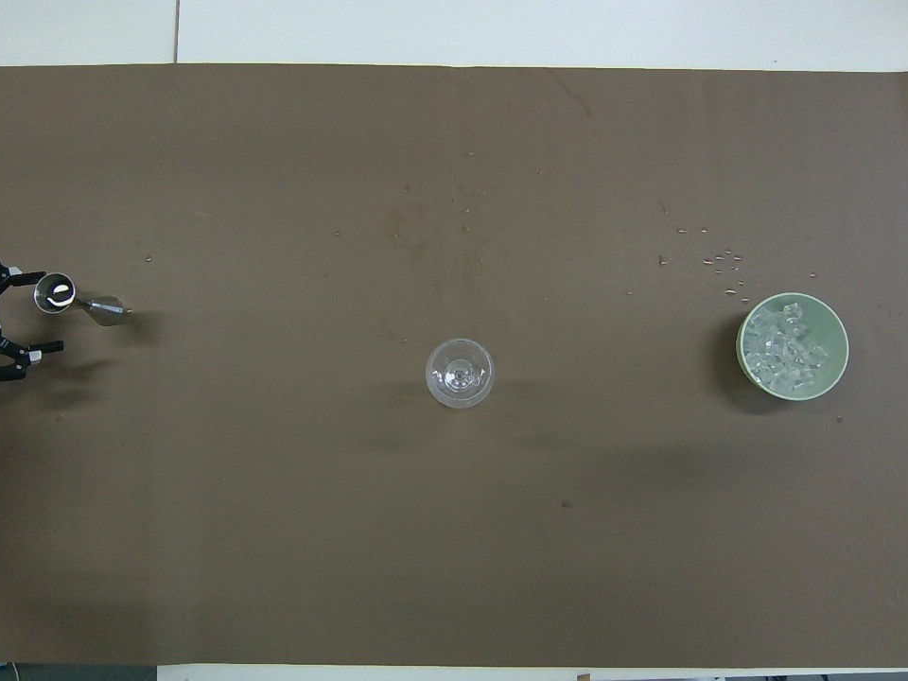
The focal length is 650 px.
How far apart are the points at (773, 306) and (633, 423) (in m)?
0.232
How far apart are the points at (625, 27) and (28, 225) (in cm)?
86.9
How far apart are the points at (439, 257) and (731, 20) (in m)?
0.535
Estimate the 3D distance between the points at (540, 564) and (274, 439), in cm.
37.7
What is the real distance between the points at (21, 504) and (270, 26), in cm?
72.2
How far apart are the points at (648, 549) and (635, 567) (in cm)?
3.0
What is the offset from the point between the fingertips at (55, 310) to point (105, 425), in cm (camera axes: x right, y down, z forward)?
4.3, 14.7, 3.7
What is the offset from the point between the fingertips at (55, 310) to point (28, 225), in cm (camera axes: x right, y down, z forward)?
-8.0, -11.9, 7.4
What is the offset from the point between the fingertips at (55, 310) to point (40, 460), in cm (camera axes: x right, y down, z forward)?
-3.9, 19.2, 3.3
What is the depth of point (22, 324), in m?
0.856
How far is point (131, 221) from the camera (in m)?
0.874
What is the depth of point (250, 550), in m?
0.826
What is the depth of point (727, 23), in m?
0.912
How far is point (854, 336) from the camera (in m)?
0.842
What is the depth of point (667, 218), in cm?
87.7
